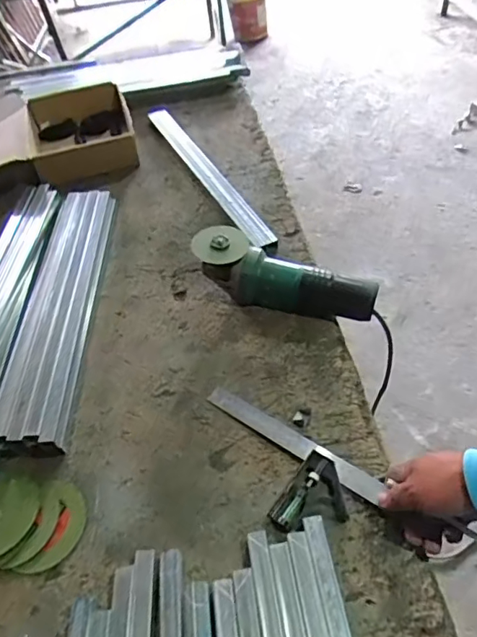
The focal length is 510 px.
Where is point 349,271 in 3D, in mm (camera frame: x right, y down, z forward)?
(396, -167, 1819)

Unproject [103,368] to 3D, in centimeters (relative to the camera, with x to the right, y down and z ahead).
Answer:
(-19.2, 7.1, 72.5)

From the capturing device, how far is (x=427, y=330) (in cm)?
159.9

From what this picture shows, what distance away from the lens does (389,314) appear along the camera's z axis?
1.656m

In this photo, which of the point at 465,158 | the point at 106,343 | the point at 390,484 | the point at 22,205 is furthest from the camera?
the point at 465,158

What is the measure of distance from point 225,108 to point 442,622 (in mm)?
1033

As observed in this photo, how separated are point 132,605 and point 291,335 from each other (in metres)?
0.389

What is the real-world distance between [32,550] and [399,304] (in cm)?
137.9

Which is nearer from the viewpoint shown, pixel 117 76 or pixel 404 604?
pixel 404 604

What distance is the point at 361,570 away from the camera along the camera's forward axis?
0.523 m

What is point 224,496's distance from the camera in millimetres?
586

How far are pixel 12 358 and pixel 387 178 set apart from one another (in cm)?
179.1

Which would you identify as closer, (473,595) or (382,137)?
(473,595)

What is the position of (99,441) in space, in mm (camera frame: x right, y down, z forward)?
(-178, 157, 649)

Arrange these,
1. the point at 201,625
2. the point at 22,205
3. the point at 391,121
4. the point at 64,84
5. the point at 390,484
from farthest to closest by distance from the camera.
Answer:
the point at 391,121, the point at 64,84, the point at 22,205, the point at 390,484, the point at 201,625

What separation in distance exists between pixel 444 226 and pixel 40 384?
1650mm

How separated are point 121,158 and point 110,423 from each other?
600 mm

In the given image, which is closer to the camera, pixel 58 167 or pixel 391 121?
pixel 58 167

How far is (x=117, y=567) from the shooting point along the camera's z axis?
1.797 ft

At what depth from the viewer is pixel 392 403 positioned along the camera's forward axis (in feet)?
4.699

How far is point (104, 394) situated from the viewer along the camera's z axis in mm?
695

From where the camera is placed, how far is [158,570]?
52.0cm

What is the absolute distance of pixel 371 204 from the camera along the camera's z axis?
79.97 inches
